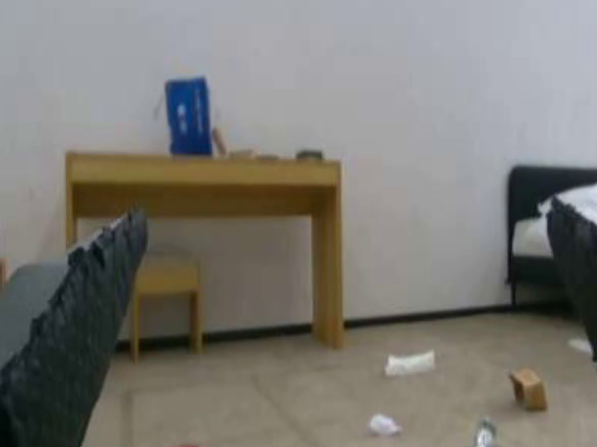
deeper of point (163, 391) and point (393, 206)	point (393, 206)
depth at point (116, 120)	2.76 m
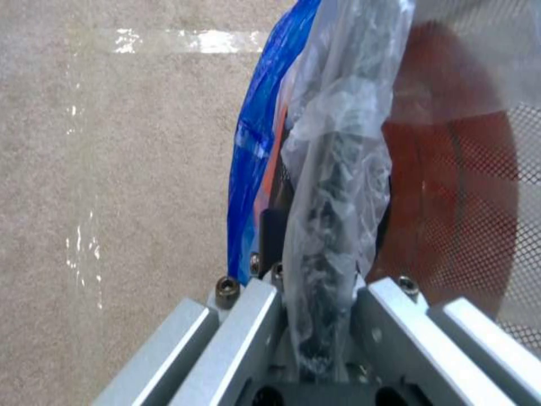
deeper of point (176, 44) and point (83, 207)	point (176, 44)
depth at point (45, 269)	0.38 m
